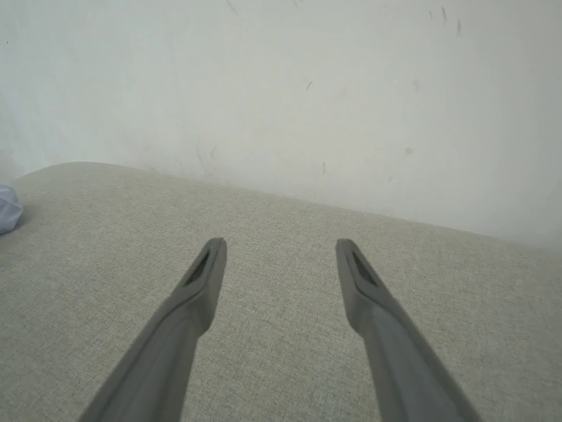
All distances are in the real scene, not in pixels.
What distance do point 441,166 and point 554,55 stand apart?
169 millimetres

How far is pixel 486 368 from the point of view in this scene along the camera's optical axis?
183mm

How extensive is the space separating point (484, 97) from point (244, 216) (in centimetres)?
32.5

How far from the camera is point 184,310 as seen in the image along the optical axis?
7.8cm

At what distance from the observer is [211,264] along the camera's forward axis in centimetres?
9.4

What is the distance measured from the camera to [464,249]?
0.964 ft

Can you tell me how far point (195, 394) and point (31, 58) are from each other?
86.6 centimetres

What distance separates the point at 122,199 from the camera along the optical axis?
38.8 cm

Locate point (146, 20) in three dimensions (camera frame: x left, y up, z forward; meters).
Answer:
(0.229, 0.323, 0.480)

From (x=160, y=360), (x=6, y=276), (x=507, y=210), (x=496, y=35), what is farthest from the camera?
(x=507, y=210)

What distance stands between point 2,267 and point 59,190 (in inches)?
7.22

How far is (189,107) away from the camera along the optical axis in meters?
0.54

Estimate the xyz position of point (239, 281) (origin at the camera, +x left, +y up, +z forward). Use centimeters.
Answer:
(3.6, -6.1, 24.8)

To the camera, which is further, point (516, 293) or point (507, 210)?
point (507, 210)

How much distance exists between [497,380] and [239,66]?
0.48 meters

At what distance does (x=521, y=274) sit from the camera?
26.3cm

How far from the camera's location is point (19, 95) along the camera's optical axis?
2.488ft

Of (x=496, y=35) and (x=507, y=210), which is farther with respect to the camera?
(x=507, y=210)

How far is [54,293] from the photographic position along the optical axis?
0.787 feet

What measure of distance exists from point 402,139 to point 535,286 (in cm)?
24.0

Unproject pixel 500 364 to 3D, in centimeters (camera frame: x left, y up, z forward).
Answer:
(-14.6, -10.3, 18.6)

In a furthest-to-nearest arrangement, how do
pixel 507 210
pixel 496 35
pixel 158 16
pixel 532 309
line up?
pixel 158 16
pixel 507 210
pixel 496 35
pixel 532 309

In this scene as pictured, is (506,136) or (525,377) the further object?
(506,136)
